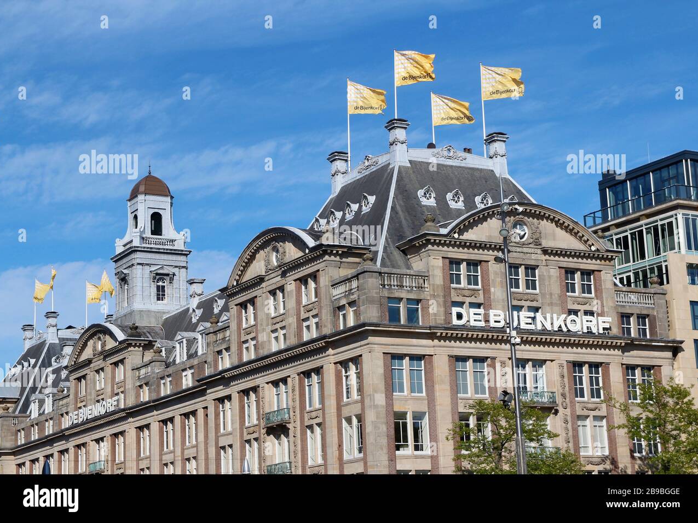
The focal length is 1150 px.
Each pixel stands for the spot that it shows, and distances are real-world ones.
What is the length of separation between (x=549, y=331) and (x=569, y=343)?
207 cm

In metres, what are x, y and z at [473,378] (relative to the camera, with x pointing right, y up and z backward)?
(7.77, -7.28, -71.80)

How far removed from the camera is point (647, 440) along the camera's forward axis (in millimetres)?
66276

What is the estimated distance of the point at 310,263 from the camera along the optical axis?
7476 centimetres

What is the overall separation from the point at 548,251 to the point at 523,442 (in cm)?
2834

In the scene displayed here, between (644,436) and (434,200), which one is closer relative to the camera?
(644,436)

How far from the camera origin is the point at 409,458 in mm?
68367

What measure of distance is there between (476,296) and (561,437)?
1046 centimetres

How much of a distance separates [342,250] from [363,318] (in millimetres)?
5632

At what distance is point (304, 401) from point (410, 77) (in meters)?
23.3

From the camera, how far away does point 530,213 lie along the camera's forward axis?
75.8 metres

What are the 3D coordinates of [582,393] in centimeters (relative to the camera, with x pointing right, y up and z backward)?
(1531, -866, -7553)

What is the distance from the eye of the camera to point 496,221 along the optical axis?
74417 millimetres

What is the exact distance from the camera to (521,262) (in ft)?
245

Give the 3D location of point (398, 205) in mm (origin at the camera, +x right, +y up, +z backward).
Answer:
(3297, 3755, -77181)

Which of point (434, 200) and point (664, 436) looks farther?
point (434, 200)

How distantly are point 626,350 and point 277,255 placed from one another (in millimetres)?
24574

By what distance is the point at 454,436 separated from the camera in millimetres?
68112

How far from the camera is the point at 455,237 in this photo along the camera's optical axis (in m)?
72.9
